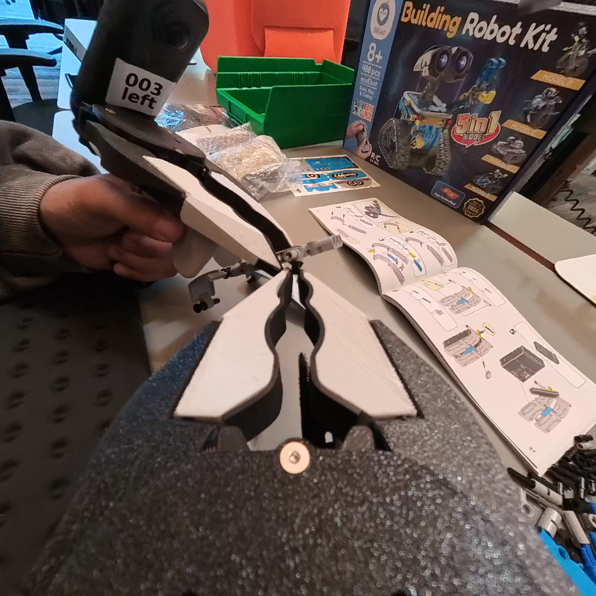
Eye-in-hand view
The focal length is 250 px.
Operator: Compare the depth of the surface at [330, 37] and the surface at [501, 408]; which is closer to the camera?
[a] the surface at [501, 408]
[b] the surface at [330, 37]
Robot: a
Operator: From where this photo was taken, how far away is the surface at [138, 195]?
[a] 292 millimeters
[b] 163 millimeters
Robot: b
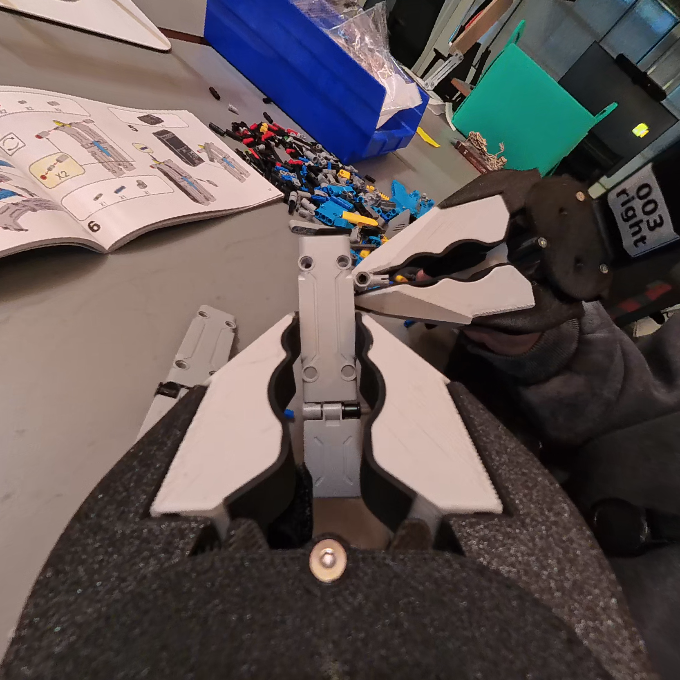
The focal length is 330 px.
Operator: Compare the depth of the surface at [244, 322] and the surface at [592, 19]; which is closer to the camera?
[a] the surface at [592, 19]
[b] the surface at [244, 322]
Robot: b
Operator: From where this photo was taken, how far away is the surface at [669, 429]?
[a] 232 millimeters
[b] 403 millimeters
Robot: a
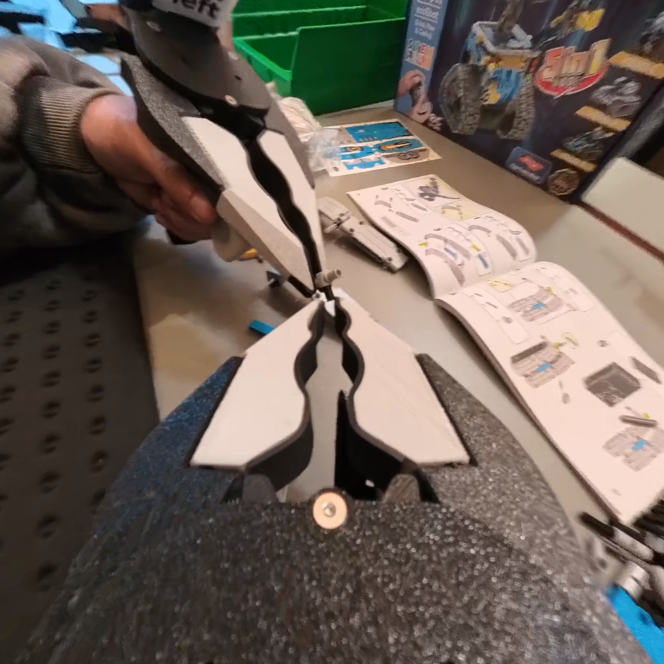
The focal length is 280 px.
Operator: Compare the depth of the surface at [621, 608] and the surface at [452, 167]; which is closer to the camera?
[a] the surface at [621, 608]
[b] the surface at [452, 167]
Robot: a
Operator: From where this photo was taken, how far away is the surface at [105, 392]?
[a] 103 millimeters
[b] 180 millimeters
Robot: b
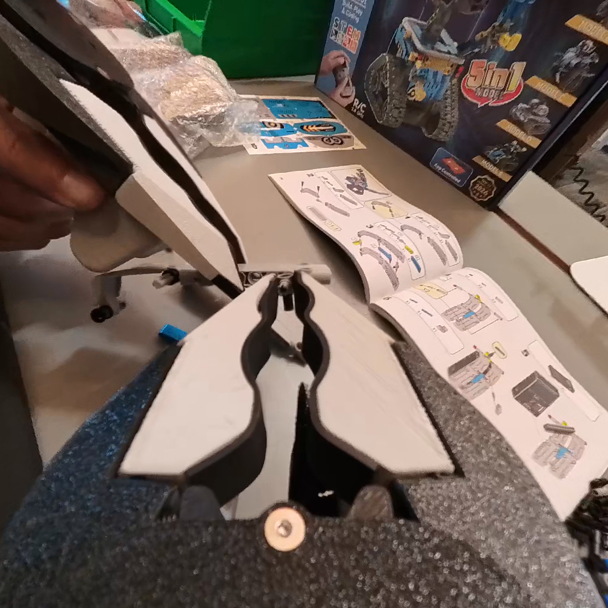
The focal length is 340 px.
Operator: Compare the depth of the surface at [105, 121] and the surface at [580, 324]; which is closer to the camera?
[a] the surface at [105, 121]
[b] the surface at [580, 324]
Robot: a
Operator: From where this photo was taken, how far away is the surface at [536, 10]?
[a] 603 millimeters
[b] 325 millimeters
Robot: b
